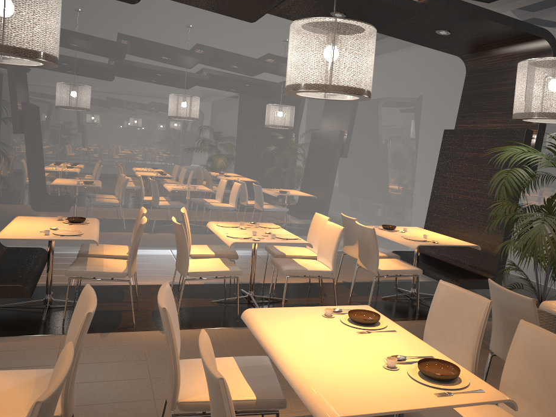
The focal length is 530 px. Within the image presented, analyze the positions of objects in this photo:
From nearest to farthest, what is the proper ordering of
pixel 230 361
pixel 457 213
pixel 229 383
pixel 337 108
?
pixel 229 383, pixel 230 361, pixel 457 213, pixel 337 108

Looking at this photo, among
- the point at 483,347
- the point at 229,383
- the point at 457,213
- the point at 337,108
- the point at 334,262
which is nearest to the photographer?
the point at 229,383

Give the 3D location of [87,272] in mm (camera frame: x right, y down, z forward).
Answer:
(-1554, 520, 4395)

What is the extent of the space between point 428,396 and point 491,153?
4425mm

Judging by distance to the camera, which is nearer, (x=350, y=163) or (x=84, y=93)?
(x=84, y=93)

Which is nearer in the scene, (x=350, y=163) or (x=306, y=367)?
(x=306, y=367)

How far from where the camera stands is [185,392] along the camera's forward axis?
2462 millimetres

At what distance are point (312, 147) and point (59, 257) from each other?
3.76 metres

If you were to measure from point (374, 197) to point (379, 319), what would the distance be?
5690 mm

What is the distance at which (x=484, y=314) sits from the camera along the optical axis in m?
2.84

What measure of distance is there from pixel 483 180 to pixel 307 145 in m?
2.77

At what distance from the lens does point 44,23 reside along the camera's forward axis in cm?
302

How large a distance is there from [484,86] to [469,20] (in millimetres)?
1325

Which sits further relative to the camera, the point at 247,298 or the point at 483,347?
the point at 247,298

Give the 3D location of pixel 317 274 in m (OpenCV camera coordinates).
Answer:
(0.37, 0.62, 5.05)

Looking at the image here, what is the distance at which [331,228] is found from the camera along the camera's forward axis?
533cm

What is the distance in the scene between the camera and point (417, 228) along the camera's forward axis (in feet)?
21.2

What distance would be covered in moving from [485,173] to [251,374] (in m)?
4.19

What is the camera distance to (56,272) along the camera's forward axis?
6054 mm

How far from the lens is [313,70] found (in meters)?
3.53

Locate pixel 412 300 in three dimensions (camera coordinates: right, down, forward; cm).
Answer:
(150, 102, 595)

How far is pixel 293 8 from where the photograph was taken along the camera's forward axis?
17.8 feet

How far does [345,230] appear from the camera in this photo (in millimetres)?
6172
